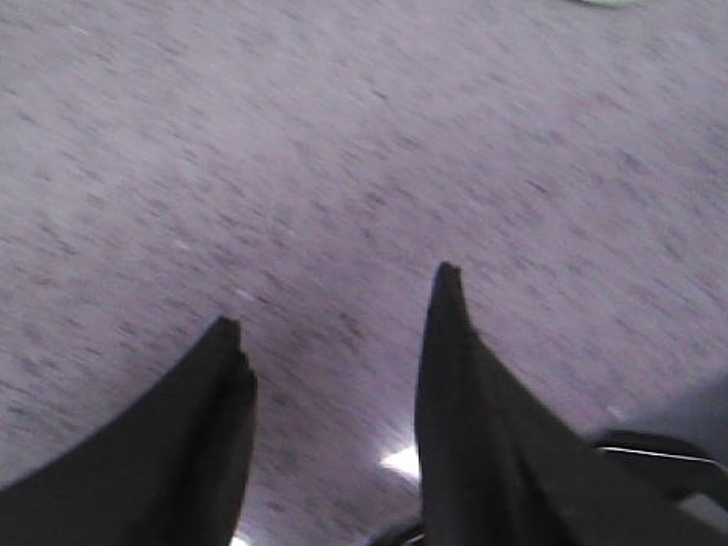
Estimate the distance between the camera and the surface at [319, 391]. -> About 9.5 in
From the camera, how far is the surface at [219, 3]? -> About 10.3 in
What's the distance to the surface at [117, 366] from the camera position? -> About 9.4 in
